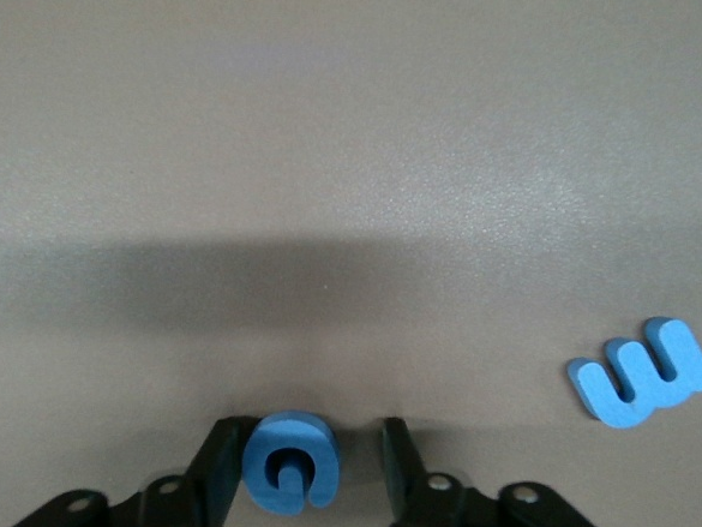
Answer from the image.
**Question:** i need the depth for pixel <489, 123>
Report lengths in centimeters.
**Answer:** 14.8 centimeters

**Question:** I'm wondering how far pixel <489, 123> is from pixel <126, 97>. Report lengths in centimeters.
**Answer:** 11.8 centimeters

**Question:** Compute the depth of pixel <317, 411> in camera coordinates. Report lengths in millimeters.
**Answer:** 154 millimeters

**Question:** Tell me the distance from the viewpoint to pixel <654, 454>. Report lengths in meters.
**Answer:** 0.151 meters

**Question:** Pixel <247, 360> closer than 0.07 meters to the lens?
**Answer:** No

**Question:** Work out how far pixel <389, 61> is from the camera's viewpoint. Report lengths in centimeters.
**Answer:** 14.9 centimeters

